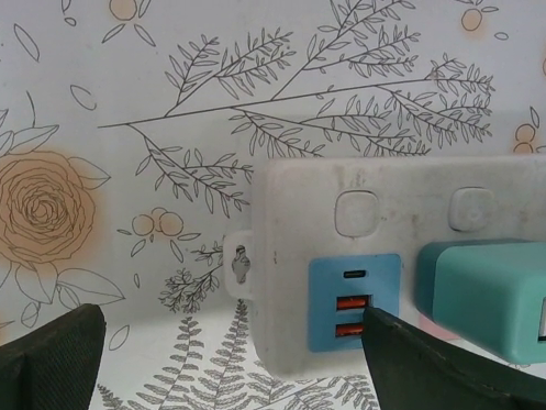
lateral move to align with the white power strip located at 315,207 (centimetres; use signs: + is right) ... 2.7
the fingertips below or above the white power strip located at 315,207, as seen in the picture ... below
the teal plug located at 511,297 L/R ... right
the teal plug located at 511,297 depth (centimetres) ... 10.9
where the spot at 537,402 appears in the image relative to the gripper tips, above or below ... below
